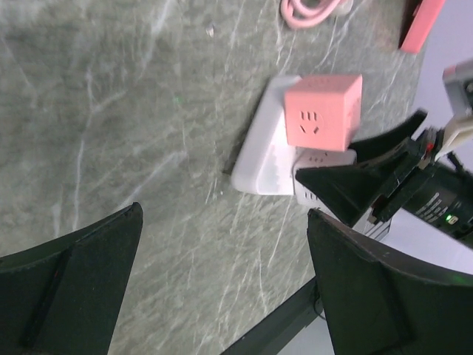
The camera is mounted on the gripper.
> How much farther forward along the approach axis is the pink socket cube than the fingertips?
0.135 m
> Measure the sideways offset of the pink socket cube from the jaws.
0.082 m right
